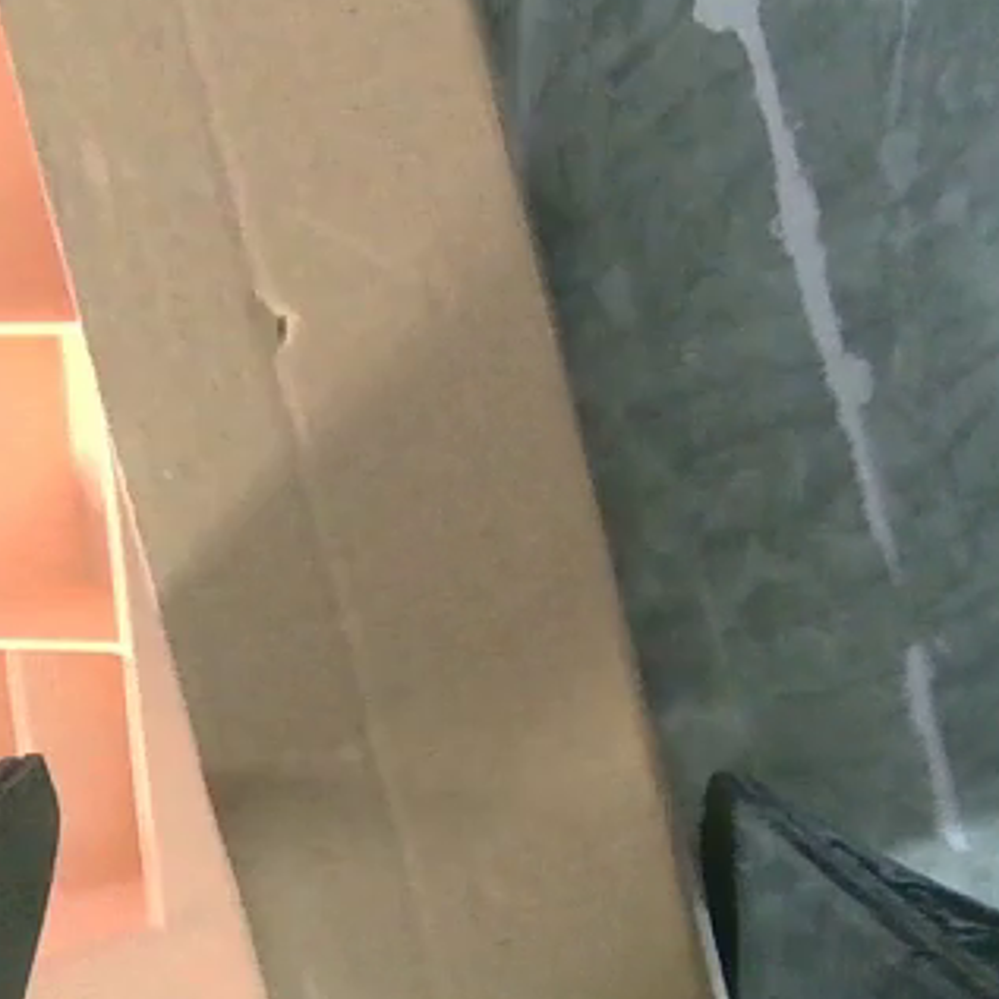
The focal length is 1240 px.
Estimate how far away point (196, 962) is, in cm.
35.3
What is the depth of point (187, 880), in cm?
34.4
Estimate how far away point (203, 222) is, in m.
0.124
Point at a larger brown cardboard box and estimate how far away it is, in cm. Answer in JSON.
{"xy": [247, 55], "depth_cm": 12.4}
